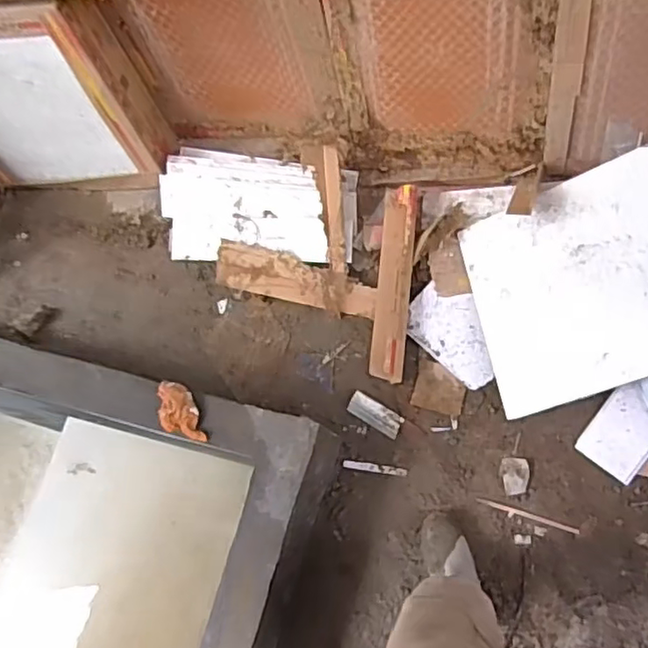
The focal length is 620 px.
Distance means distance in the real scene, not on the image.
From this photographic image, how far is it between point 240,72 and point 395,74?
0.43 metres

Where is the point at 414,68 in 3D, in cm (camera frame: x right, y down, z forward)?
(23.7, -63.2, 159.6)

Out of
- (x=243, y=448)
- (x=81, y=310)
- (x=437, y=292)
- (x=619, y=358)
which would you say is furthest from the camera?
(x=81, y=310)

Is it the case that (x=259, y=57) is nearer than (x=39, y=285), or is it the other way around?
(x=259, y=57)

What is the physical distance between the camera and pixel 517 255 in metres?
1.52

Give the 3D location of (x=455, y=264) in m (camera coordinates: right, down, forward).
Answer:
(0.350, -0.153, 1.597)

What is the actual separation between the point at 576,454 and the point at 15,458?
1407mm

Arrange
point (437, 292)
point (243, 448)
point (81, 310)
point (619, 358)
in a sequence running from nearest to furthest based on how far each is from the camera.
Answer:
point (619, 358), point (243, 448), point (437, 292), point (81, 310)

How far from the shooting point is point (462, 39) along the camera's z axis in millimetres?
1510

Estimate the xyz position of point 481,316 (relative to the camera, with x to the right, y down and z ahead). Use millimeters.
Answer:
(404, -18, 1527)

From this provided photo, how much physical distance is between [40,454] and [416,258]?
1.08 metres

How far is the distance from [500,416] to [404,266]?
0.46m

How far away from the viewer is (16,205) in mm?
2126

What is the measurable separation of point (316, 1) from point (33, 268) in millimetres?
1170

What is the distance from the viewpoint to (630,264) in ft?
4.38

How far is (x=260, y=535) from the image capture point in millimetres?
1334

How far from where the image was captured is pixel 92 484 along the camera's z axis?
5.064 ft

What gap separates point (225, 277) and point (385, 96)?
2.127 feet

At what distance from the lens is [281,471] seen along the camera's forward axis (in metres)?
1.36

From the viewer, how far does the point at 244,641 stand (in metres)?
1.28

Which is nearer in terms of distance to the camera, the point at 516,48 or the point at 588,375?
the point at 588,375

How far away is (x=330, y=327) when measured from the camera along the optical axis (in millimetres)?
1673

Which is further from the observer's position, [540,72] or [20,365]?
[20,365]
